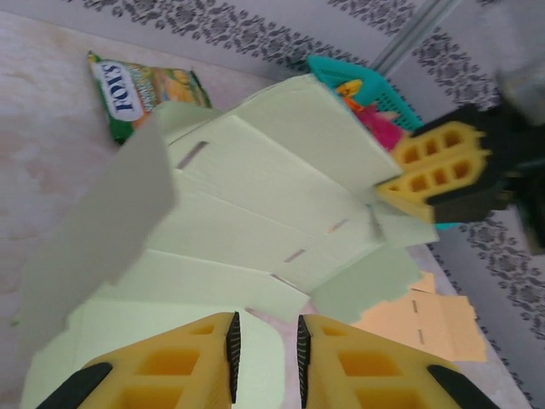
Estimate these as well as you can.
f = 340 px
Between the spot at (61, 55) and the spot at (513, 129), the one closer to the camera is the spot at (513, 129).
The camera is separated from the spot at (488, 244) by 24.3 inches.
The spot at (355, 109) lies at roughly 24.9 inches from the camera.
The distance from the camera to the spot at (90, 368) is 2.4 inches.
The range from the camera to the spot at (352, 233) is 10.3 inches.
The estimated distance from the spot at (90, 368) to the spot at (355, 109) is 25.3 inches.
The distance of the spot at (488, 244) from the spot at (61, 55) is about 29.2 inches.
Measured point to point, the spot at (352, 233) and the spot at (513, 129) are 4.9 inches apart.
